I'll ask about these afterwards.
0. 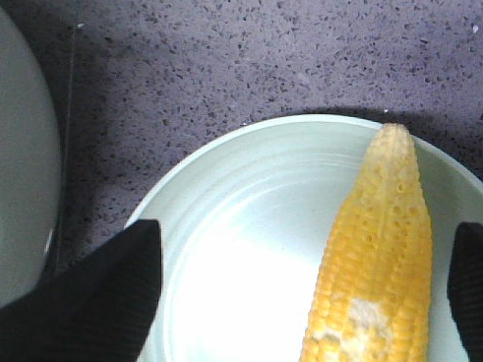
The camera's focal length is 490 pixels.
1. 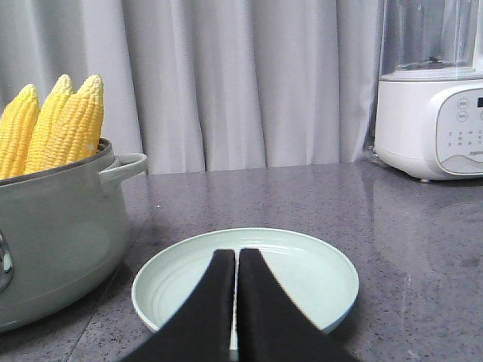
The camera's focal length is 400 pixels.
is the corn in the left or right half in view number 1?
left
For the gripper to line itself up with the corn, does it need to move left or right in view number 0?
right
